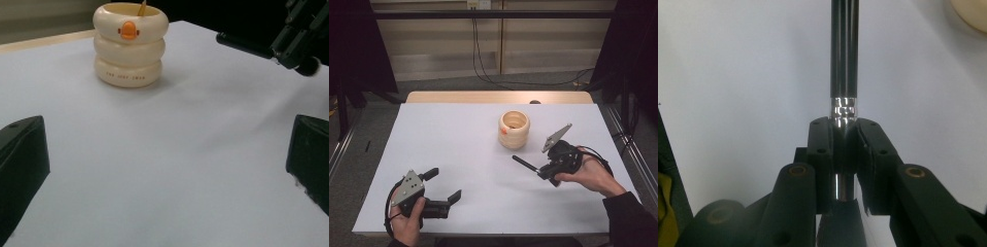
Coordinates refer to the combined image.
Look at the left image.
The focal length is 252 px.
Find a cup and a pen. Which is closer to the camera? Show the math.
Cup: pixel (130, 44), depth ≈ 32.3 cm
Pen: pixel (243, 44), depth ≈ 25.3 cm
Comparison: 25.3 < 32.3
Answer: pen
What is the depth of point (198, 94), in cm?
36.2
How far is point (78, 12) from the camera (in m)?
1.75
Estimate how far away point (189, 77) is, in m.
0.41
